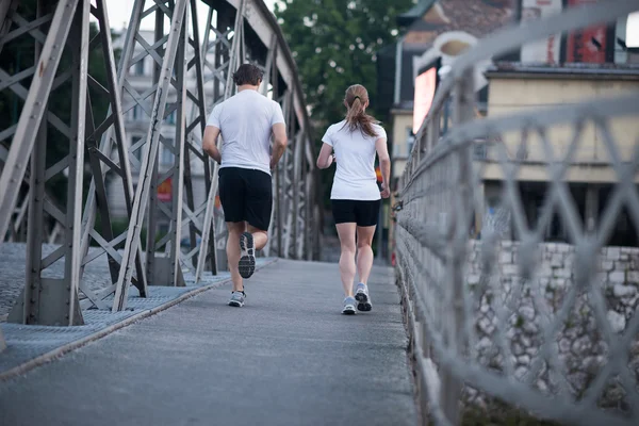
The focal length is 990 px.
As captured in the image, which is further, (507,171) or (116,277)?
(116,277)

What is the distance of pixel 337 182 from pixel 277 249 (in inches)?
469

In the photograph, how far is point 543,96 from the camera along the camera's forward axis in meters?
36.7

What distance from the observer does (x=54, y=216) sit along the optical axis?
18.5 ft

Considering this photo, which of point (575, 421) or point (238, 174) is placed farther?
point (238, 174)

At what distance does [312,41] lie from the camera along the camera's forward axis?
1839 inches

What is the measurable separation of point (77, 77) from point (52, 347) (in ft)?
5.60

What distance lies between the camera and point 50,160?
2894 centimetres

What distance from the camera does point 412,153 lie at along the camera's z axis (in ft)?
26.9

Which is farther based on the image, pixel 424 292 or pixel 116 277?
pixel 116 277

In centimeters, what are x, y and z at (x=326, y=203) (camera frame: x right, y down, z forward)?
(39, -50, 5506)

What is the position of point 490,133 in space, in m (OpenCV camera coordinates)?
(0.45, -0.21, 2.62)

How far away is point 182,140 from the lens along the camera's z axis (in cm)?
870

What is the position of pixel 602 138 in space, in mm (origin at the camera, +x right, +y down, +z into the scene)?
(587, -154, 2053)

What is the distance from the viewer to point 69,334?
525 centimetres

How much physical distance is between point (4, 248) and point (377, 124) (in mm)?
12242

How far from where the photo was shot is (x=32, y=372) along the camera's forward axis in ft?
13.9

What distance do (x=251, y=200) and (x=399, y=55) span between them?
35.9 meters

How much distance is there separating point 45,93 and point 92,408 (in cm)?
192

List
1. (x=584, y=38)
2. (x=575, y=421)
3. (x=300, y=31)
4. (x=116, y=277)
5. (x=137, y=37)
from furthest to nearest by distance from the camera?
1. (x=300, y=31)
2. (x=584, y=38)
3. (x=137, y=37)
4. (x=116, y=277)
5. (x=575, y=421)

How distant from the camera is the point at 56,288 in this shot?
563 cm

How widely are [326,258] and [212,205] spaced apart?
41.3 meters

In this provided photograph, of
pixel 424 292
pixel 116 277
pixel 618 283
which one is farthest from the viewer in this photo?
pixel 618 283
